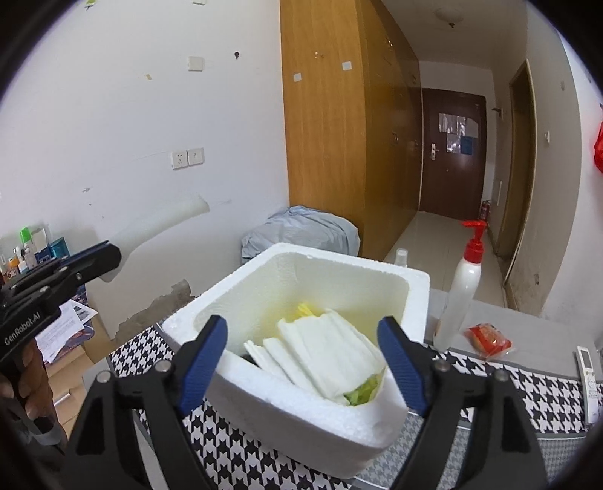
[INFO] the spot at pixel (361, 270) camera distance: 223 millimetres
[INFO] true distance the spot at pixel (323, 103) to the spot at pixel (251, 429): 1522 millimetres
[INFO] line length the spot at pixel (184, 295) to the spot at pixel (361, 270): 1171 millimetres
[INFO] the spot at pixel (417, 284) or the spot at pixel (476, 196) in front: the spot at pixel (417, 284)
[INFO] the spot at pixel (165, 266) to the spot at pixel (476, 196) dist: 3877 millimetres
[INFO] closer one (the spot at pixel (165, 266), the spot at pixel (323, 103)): the spot at pixel (165, 266)
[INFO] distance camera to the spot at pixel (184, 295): 1140 millimetres
